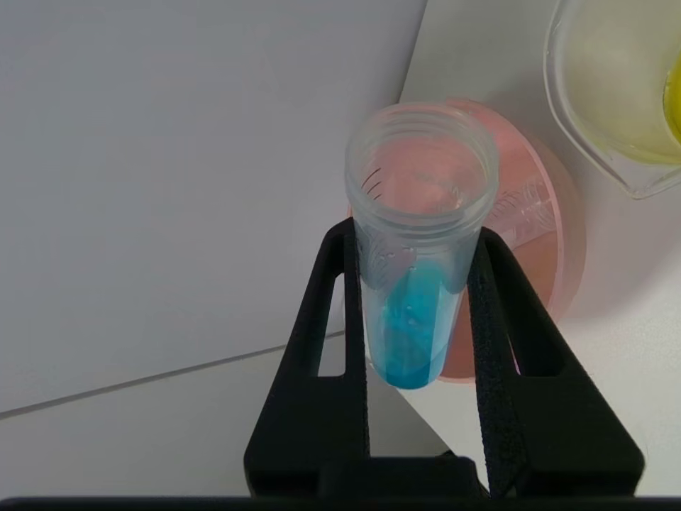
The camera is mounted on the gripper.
From this vantage point, how far off is the point at (623, 401)? Roughly is fine. Tell me briefly.
Answer: About 24 centimetres from the camera.
Report the depth value at the point at (130, 246). Roughly is fine. Tell me briefly.
Answer: Approximately 29 centimetres.
How far back is the point at (273, 187) relative to the point at (607, 339), as seen by the camera? Roughly is fine. Answer in a sentence.
Answer: The point at (273, 187) sits 9 centimetres further back.
the depth at the point at (7, 219)? Roughly is fine. Answer in a sentence.
Answer: The depth is 24 centimetres.
Now find how far the point at (273, 187) is from the point at (61, 87). Roughly is fine. Tell me briefly.
Answer: approx 14 centimetres
As seen in the photo, which lies farther from the camera: the point at (61, 87) or the point at (113, 294)? Answer in a sentence.
Answer: The point at (113, 294) lies farther out.
Estimate the real-world distance between the point at (113, 294) and the point at (7, 219). Roughly is fine. Answer in a sentence.
Answer: My estimate is 7 centimetres.
